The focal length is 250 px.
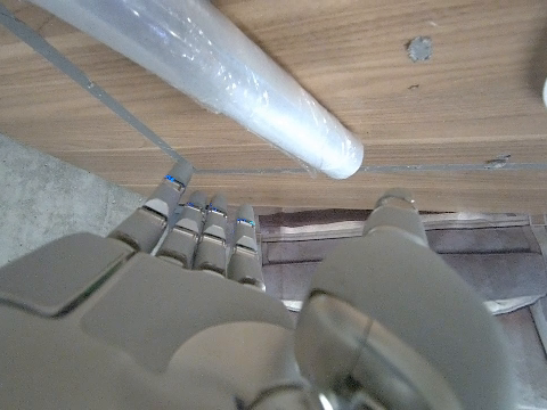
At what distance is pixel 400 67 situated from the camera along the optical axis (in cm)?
19.5

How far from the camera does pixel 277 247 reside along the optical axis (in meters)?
0.652

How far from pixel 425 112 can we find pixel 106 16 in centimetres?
25.2

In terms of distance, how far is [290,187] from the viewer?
19.29 inches

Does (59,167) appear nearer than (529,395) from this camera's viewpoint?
Yes

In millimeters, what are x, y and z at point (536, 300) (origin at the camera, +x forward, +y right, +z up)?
(535, 515, -175)

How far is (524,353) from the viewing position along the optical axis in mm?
516

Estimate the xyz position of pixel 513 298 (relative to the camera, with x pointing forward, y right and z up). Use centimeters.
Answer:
(53.4, 47.3, -17.4)

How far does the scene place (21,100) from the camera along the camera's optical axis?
0.836 feet

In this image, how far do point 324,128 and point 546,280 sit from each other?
62.7 centimetres

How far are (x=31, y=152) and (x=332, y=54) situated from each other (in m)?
0.467

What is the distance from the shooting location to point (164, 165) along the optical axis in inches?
16.48

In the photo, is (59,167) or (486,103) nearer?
(486,103)

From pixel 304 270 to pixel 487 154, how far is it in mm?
420

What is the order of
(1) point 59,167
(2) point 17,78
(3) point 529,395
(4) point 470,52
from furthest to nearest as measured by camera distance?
(3) point 529,395 → (1) point 59,167 → (2) point 17,78 → (4) point 470,52

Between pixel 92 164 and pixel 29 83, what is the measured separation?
9.10 inches

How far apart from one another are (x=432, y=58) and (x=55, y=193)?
0.549 metres

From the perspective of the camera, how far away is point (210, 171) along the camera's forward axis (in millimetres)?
433

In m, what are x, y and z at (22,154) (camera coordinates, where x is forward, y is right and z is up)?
(0.364, -0.387, 0.072)

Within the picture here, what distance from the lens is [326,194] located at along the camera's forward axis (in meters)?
0.520

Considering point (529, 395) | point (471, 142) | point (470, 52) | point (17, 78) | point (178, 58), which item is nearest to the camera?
point (178, 58)

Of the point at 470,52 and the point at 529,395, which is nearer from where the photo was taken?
the point at 470,52

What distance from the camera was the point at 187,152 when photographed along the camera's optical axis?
35.9 cm
